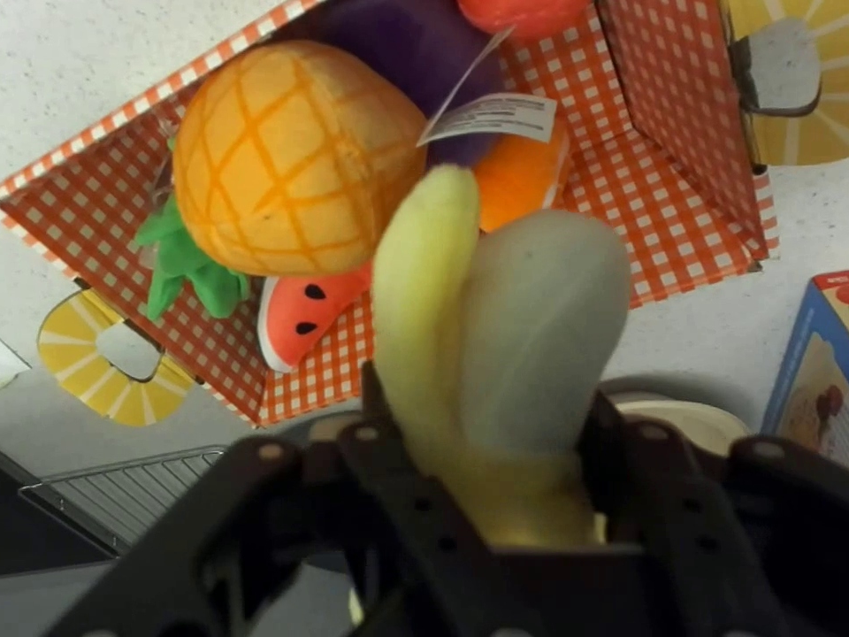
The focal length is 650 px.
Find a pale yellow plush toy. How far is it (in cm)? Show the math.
Pixel: (499, 308)
Edges: (375, 343), (600, 374)
Size in pixels = √((600 - 375)² + (374 - 343)²) = 227 px
Physical size ≈ 4.7 cm
Distance from the camera = focal length · physical size / size in pixels = 650 · 4.7 / 227 = 13.5 cm
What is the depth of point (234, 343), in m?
0.36
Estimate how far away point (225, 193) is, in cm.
19.9
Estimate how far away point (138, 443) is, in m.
0.57
